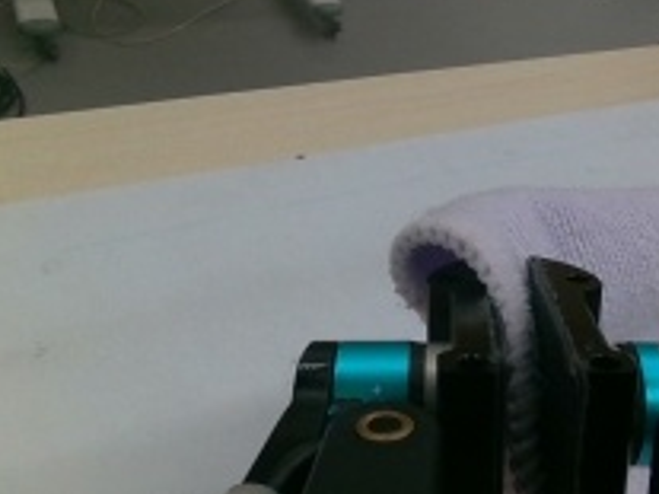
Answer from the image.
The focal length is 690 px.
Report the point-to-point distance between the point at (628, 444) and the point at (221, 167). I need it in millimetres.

224

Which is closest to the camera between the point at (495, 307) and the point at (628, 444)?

point at (628, 444)

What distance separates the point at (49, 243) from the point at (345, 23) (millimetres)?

1515

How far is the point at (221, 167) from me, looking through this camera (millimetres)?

278

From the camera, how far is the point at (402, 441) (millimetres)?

68

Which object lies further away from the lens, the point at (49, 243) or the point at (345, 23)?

point at (345, 23)

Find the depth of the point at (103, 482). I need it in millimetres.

181

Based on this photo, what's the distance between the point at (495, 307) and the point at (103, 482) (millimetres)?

128

